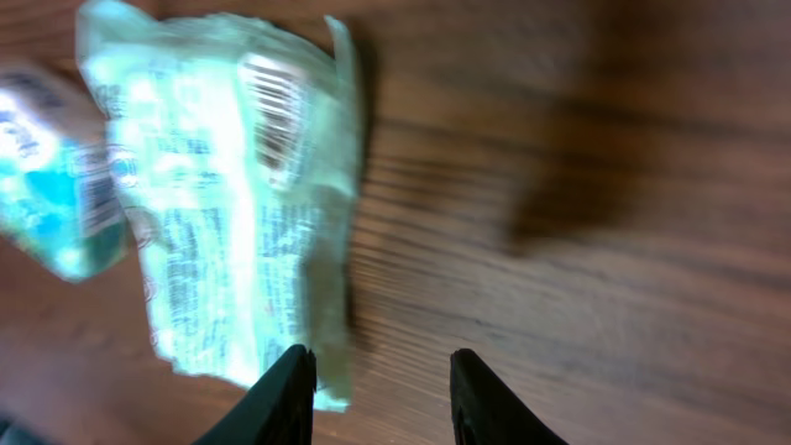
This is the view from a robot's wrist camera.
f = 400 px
To center the small teal packet at (62, 215) on the tool axis, the gripper moves 12.2 cm to the left and 1.2 cm up.
The Euclidean distance from the gripper fingertips to the black barcode at (276, 90) is 6.9 cm.
The small teal packet at (62, 215) lies at roughly 14.7 cm from the camera.
